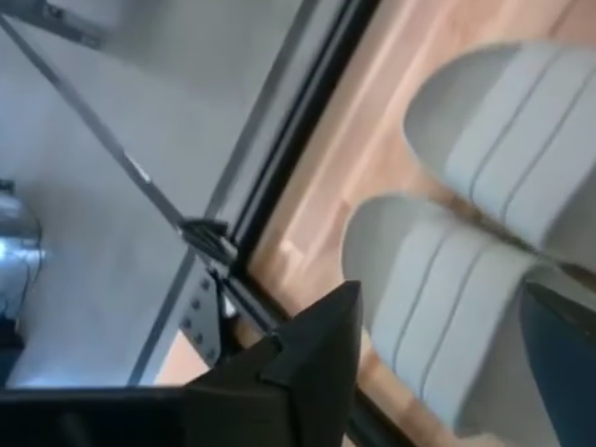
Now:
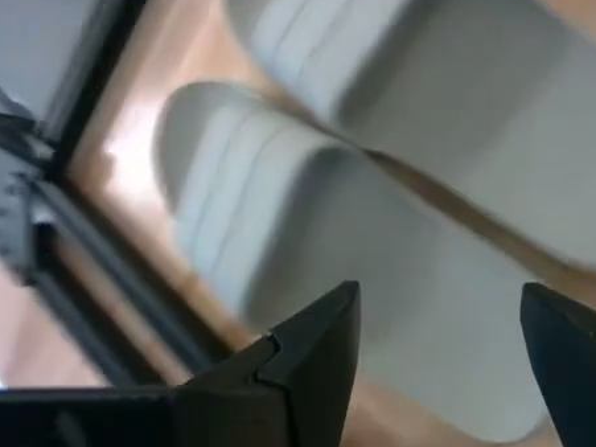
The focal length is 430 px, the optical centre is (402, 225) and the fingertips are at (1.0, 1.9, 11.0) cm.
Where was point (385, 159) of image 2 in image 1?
[580, 271]
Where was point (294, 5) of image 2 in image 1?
[489, 140]
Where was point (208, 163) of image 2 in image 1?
[409, 277]
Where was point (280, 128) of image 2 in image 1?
[482, 249]
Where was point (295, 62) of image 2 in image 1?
[498, 194]
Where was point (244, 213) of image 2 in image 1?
[453, 330]
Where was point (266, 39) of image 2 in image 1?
[460, 168]
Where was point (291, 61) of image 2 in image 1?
[493, 193]
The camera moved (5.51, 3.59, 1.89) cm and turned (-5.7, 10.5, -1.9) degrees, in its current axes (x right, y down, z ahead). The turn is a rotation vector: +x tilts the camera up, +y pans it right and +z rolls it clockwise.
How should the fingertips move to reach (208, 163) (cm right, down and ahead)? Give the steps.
In image 1: (409, 277)
Lens distortion: small
With the camera's turn undone = (409, 277) rotated by (5.7, -10.5, 1.9) degrees = (329, 233)
Disparity in x = 329 − 208 = 121 px
Pixels from centre = 329 − 402 = -73 px
Depth = (focal length × move right − pixels from centre × move ahead) ÷ disparity = (430 × 5.51 − (-73) × 1.89) ÷ 121 = (2369.3 − (-137.97)) ÷ 121 = 2507.27 ÷ 121 = 20.7 cm
Right of the camera ≈ -9.5 cm
Down from the camera ≈ -3.0 cm
Offset = (right, down, depth) − fingertips = (-9.5, -3.0, 20.7) − (1.0, 1.9, 11.0) = (-10.5, -4.9, 9.7) cm
If I closed now, would that point be between the fingertips? no
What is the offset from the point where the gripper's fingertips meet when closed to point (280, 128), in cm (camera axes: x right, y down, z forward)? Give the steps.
In image 1: (482, 249)
Lens distortion: small
With the camera's turn undone = (482, 249) rotated by (5.7, -10.5, 1.9) degrees = (402, 207)
Disparity in x = 402 − 280 = 122 px
Pixels from centre = 402 − 402 = 0 px
Depth = (focal length × move right − pixels from centre × move ahead) ÷ disparity = (430 × 5.51 − 0 × 1.89) ÷ 122 = (2369.3 − 0) ÷ 122 = 2369.3 ÷ 122 = 19.4 cm
Right of the camera = (x − centre x) × depth ÷ focal length = (280 − 402) × 19.4 ÷ 430 = -5.5 cm
Down from the camera = (y − centre y) × depth ÷ focal length = (128 − 225) × 19.4 ÷ 430 = -4.4 cm
Offset = (right, down, depth) − fingertips = (-5.5, -4.4, 19.4) − (1.0, 1.9, 11.0) = (-6.5, -6.3, 8.4) cm
If I closed now, would that point be between the fingertips? no
